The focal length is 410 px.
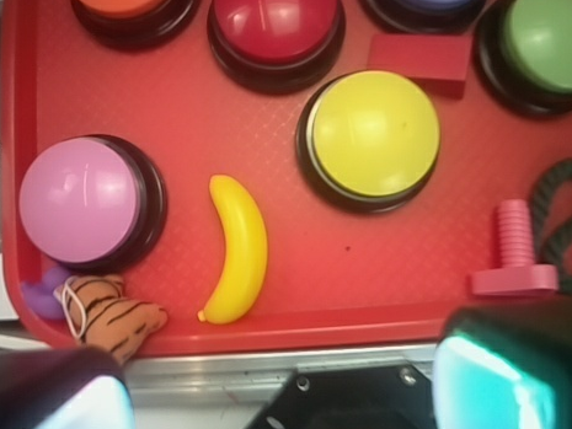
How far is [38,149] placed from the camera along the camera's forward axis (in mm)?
258

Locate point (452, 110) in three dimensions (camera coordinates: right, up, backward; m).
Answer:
(0.108, 0.068, -0.261)

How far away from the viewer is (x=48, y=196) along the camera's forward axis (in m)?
0.222

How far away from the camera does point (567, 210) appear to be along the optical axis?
0.255m

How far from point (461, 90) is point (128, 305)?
0.240m

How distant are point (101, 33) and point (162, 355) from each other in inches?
8.16

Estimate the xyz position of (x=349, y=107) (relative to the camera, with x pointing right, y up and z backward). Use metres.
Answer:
(0.035, 0.059, -0.225)

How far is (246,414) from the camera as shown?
242mm

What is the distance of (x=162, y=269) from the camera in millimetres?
252

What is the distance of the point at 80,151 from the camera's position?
0.740ft

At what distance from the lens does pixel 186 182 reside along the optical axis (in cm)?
25.7

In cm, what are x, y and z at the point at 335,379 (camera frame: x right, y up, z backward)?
(2.8, -9.5, -22.9)

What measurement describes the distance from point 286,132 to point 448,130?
105mm

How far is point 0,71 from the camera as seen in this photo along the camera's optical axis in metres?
0.249

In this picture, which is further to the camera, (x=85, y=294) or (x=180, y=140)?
(x=180, y=140)

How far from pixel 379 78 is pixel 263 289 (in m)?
0.141

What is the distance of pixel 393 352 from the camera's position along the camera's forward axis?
23.9 centimetres

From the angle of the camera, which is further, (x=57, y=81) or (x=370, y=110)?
(x=57, y=81)

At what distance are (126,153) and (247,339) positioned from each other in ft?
0.428

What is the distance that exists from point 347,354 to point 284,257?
0.069 metres
